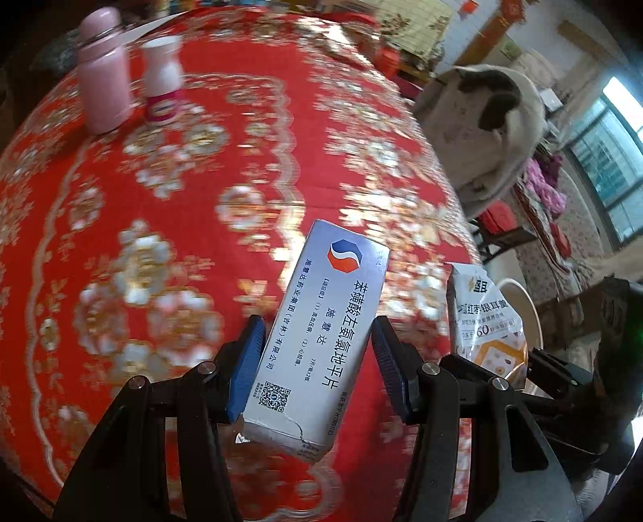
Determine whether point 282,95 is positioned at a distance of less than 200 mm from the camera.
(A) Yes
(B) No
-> B
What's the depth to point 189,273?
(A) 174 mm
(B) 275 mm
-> A
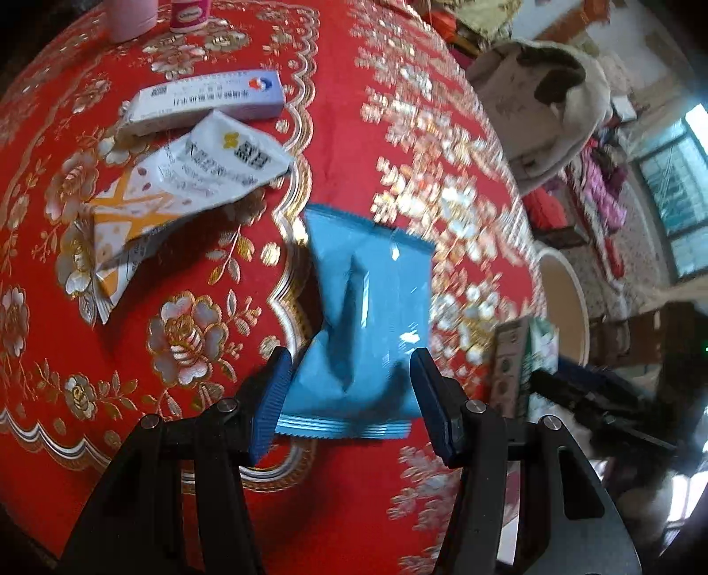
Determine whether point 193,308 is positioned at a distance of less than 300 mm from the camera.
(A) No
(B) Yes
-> B
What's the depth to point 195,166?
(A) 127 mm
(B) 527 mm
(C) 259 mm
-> A
